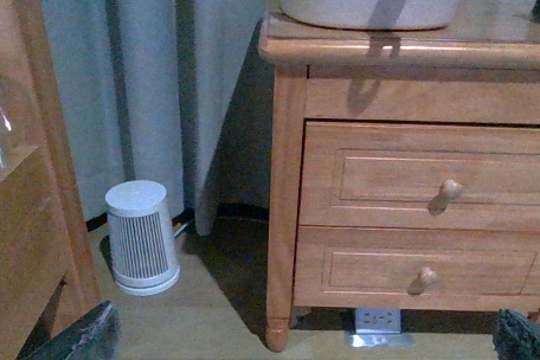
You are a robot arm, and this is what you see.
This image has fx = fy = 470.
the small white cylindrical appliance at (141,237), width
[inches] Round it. About 5 inches across.
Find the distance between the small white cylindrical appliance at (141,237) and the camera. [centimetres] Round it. Roughly 86 centimetres.
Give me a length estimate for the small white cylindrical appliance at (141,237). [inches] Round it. I make the small white cylindrical appliance at (141,237) about 9 inches.
